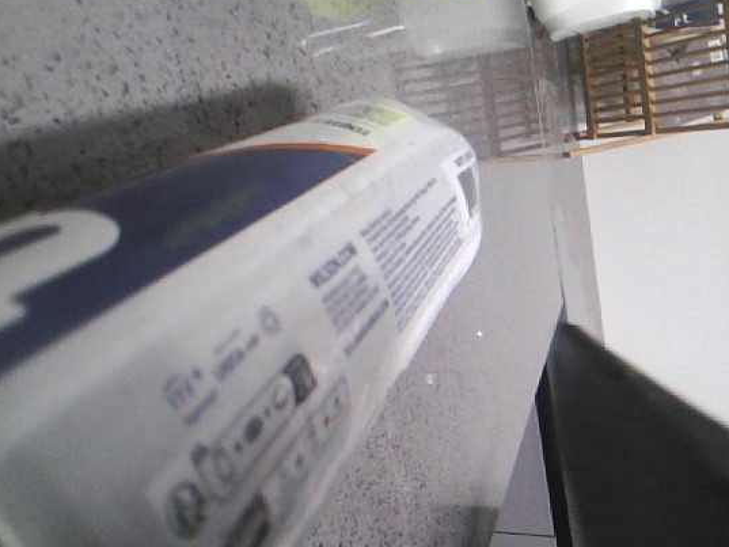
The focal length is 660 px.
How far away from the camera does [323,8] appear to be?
282 millimetres

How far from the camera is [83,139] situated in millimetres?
156

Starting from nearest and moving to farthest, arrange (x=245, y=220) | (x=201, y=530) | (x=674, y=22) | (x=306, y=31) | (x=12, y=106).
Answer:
1. (x=201, y=530)
2. (x=245, y=220)
3. (x=12, y=106)
4. (x=306, y=31)
5. (x=674, y=22)

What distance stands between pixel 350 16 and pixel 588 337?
0.810 feet

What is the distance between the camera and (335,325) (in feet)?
0.383

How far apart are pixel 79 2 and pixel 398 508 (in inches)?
9.82

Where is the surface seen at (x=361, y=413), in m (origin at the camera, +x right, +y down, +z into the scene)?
(-0.001, 0.026, 0.127)

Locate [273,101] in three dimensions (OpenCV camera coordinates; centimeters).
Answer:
(-3.3, -6.2, 23.7)

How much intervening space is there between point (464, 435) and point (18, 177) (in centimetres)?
33.9

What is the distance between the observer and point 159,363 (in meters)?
0.076

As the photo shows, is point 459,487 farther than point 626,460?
Yes

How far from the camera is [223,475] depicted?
0.076m

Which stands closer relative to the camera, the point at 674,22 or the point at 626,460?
the point at 626,460

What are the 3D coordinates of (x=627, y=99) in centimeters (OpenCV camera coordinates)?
(49.1, -32.4, 123.3)

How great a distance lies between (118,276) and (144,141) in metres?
0.102

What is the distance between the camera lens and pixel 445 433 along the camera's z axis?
391 mm

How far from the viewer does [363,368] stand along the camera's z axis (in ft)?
0.414

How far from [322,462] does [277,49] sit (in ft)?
0.596

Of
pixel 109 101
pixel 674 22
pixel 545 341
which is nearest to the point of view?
pixel 109 101

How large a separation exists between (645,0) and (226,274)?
0.917 meters

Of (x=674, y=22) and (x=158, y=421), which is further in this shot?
(x=674, y=22)

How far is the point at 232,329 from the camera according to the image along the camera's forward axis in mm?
88

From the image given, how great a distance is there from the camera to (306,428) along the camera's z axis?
0.313 feet
